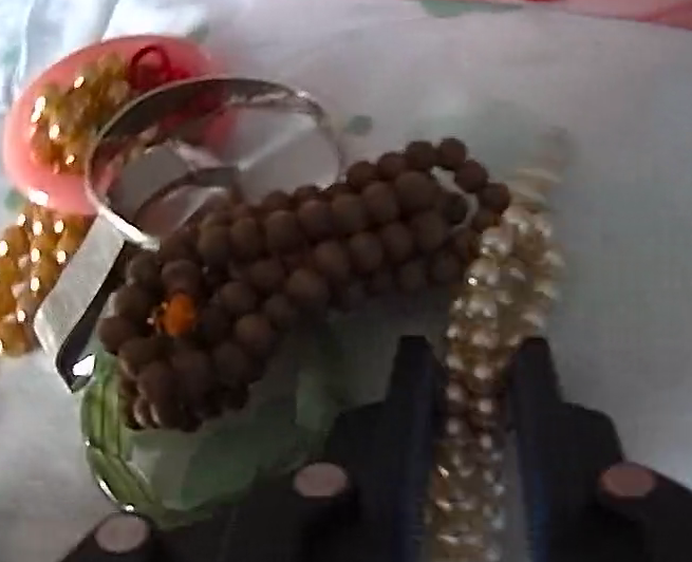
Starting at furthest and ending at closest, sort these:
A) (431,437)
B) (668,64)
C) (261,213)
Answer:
(668,64) → (261,213) → (431,437)

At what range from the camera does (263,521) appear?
0.075 meters

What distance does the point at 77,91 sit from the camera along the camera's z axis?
0.187m

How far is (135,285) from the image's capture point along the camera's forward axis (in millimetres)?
124

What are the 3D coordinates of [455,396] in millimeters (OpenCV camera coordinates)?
(19, 21, 112)

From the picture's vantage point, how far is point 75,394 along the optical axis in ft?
0.526

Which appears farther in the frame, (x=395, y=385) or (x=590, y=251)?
(x=590, y=251)

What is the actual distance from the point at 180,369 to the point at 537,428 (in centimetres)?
6.5

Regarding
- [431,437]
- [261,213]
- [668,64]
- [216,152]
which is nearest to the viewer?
[431,437]

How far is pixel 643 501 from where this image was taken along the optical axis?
7.2 centimetres

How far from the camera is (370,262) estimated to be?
0.123m

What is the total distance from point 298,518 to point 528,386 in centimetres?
4.3

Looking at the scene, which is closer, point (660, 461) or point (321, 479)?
point (321, 479)

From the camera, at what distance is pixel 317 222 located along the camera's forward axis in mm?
124

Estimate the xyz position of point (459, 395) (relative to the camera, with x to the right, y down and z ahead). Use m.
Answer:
(0.019, 0.020, 0.112)

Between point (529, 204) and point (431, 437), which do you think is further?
point (529, 204)

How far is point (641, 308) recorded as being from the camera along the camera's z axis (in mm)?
125

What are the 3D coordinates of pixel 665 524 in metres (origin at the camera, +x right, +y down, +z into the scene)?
(0.037, 0.031, 0.067)

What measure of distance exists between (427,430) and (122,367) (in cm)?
6.1

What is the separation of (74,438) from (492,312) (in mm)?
109

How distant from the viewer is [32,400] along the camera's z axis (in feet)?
0.535

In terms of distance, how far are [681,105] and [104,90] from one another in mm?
172

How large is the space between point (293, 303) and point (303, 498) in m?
0.047
